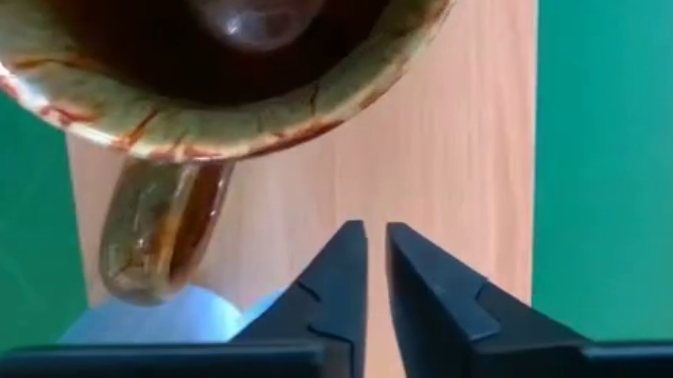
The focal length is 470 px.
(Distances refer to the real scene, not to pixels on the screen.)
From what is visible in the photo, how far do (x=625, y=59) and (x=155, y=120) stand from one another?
25.5 cm

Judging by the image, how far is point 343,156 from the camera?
0.663ft

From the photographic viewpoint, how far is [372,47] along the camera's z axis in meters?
0.091

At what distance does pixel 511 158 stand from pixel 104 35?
0.166 m

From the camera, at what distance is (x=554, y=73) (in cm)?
24.7

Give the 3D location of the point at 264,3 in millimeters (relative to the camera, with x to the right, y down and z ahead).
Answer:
(-26, -68, 171)

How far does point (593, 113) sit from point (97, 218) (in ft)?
0.824

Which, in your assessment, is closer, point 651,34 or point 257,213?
point 257,213

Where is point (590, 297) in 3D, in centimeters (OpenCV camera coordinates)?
(14.8, 6.2, 27.6)

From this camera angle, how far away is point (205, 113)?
94 mm

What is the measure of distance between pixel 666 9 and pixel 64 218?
0.334m

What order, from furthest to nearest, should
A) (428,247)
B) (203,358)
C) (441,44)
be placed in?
(441,44), (428,247), (203,358)

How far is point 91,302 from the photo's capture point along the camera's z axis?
20.7cm

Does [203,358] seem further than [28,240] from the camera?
No

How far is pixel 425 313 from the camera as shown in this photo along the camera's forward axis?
78 mm

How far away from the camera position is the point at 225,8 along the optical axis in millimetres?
170

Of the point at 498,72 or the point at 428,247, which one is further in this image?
the point at 498,72

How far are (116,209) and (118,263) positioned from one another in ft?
0.038

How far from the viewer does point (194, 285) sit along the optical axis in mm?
208

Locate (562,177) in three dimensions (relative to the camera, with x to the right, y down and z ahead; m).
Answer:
(0.125, -0.007, 0.260)

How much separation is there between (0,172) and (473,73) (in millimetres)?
231

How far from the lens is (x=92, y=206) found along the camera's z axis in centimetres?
19.9

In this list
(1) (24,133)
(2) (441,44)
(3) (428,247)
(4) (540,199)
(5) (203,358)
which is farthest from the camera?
(4) (540,199)
